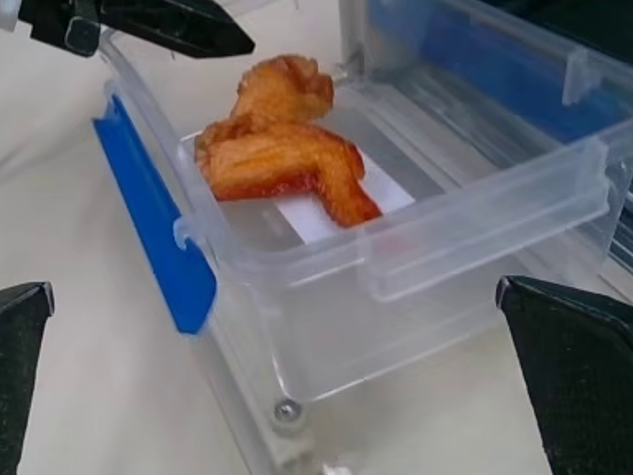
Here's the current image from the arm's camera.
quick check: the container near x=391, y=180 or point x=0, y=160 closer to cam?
container near x=391, y=180
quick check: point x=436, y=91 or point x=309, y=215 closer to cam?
point x=309, y=215
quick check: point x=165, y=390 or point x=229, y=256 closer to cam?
point x=229, y=256
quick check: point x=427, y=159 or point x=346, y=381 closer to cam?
point x=346, y=381
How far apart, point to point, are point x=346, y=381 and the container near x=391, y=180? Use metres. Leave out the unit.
0.111
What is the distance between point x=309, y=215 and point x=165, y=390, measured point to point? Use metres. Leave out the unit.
0.095
